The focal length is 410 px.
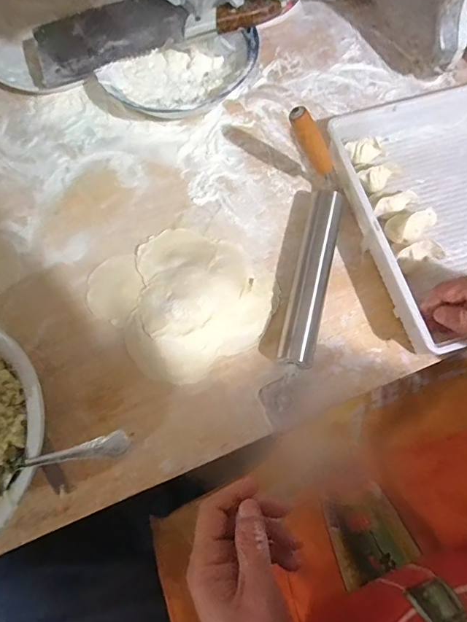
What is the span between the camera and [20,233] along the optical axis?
49.0 cm

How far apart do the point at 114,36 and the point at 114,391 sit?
0.437 metres

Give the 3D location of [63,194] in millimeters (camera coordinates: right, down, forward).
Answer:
(-208, -143, 504)

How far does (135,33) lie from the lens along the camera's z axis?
0.510 m

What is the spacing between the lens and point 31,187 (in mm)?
509

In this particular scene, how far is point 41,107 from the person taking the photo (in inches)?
21.49

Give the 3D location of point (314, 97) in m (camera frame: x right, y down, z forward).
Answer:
(0.110, -0.288, 0.557)

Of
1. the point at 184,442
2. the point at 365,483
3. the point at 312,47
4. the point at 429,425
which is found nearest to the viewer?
the point at 184,442

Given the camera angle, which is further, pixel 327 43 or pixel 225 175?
pixel 327 43

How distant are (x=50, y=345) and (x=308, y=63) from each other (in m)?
0.505

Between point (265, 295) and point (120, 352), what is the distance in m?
0.169

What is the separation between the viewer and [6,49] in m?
0.561

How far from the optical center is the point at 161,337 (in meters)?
0.426

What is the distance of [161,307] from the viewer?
0.435 m

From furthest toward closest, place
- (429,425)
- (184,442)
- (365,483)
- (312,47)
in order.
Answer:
1. (312,47)
2. (365,483)
3. (429,425)
4. (184,442)

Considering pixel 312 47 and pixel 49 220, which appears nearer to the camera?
pixel 49 220

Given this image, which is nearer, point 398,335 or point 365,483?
point 398,335

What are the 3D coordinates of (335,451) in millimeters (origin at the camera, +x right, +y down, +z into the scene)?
(138, 191, 557)

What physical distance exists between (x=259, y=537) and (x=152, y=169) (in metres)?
0.425

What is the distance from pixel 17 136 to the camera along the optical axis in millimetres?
535

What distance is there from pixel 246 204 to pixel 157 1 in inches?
11.04

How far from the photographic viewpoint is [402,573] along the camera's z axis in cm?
34.2

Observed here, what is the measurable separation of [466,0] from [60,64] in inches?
18.75
